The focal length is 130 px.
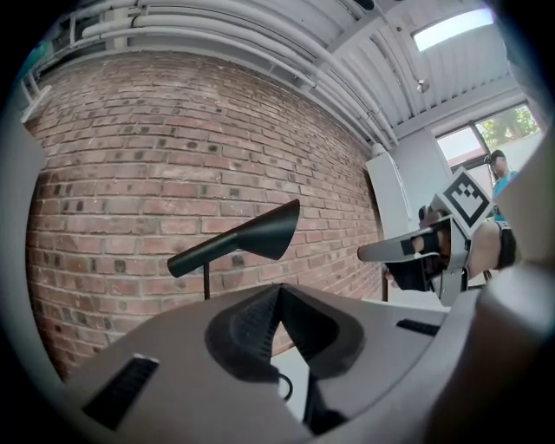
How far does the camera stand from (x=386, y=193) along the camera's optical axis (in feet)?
3.393

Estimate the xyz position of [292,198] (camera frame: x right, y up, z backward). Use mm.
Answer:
(64, 113, -593)

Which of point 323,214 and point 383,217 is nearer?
point 323,214

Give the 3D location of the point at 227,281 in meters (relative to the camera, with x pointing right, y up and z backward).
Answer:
(-0.162, -0.186, -0.379)

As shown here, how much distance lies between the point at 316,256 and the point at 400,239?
0.505m

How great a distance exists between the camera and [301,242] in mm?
572

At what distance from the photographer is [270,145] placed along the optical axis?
1.902 ft

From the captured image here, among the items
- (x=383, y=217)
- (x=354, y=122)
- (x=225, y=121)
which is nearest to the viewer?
(x=225, y=121)

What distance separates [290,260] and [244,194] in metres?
0.316

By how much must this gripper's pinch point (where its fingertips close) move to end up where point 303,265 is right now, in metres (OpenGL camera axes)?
(0.098, -0.137, -0.444)

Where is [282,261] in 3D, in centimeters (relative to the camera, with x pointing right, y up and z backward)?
(1.3, -15.3, -50.2)

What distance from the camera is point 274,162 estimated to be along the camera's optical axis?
573mm

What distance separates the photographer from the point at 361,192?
1075mm

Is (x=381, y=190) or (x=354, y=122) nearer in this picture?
(x=381, y=190)

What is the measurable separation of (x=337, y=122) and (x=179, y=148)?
1.604m

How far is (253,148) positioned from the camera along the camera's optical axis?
0.525 metres

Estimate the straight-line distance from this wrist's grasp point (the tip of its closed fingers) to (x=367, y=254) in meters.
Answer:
0.119

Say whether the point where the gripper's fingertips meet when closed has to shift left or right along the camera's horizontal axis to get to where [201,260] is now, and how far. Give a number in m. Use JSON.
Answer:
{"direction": "left", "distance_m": 0.160}

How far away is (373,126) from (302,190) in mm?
1674

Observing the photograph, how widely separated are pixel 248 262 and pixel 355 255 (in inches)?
29.26

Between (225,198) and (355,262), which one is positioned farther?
(355,262)

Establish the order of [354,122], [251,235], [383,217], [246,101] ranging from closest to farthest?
[251,235]
[246,101]
[383,217]
[354,122]

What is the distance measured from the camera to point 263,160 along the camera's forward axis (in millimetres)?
541

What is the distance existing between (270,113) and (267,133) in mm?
196

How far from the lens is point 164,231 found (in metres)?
0.306

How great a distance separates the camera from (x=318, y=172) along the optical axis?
748 mm

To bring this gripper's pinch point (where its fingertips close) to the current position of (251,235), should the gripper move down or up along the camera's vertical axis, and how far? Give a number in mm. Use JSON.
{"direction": "up", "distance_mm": 28}
